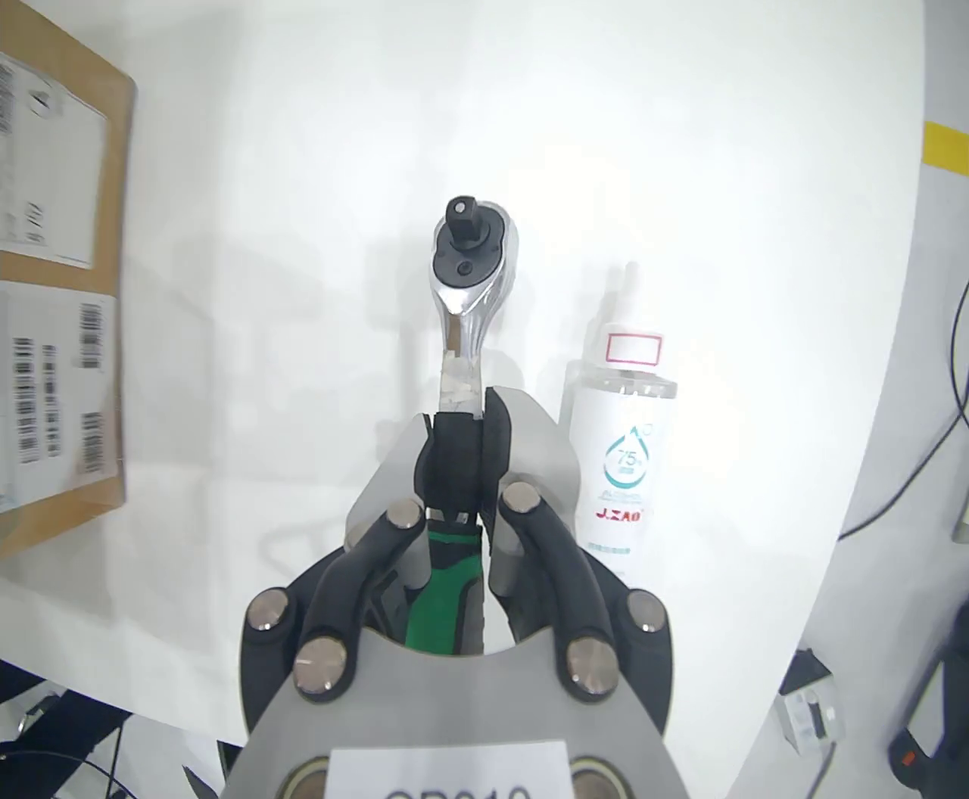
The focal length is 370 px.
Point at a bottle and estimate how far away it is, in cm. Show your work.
Pixel: (617, 423)
Edges: (571, 411), (667, 431)
Apparent size = √((667 - 571)² + (431 - 411)²) = 98 px
Physical size ≈ 3.7 cm
Depth = focal length × physical size / apparent size = 370 × 3.7 / 98 = 14.0 cm
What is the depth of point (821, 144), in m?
0.150
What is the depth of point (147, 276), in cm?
18.0
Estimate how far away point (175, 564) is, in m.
0.201
